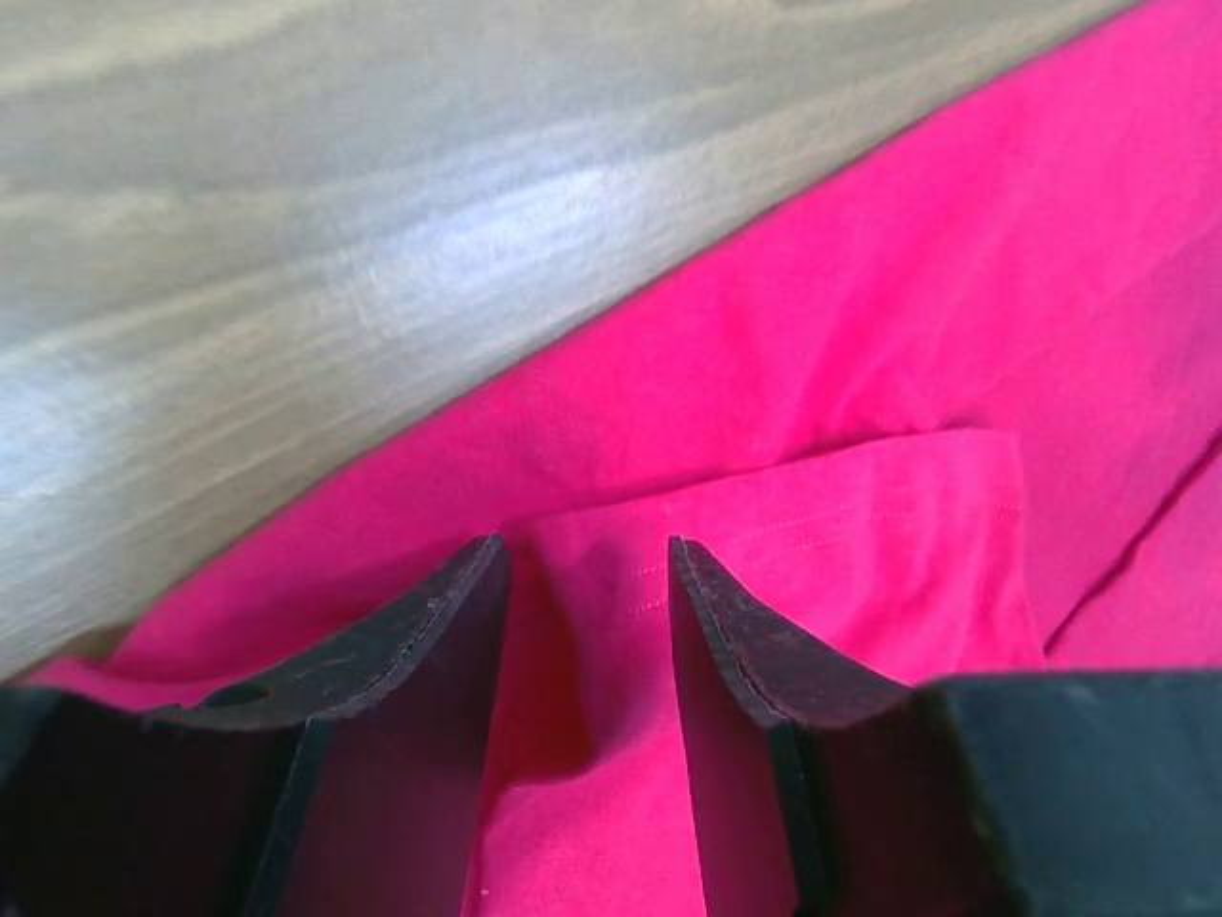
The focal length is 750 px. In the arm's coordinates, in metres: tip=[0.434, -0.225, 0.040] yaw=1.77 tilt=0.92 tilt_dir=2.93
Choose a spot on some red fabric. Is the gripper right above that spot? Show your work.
Red fabric: at (948, 363)
Where the gripper would land: (562, 542)
Offset right in the image ≈ 0.120 m
Offset up in the image ≈ 0.041 m
Image right, in the arm's axes = (cos(yaw), sin(yaw)) = (cos(1.77), sin(1.77)) = (-0.198, 0.980)
Image up, in the arm's axes = (-sin(yaw), cos(yaw)) = (-0.980, -0.198)
Move = offset right * image right + offset up * image up = 0.120 * (-0.198, 0.980) + 0.041 * (-0.980, -0.198) = (-0.064, 0.109) m
Goal = tip + move = (0.434, -0.225) + (-0.064, 0.109) = (0.370, -0.116) m
Length of the move = sqrt((-0.064)^2 + 0.109^2) = 0.126 m
Lined up (within 0.02 m)? 0.126 >= 0.02, so no
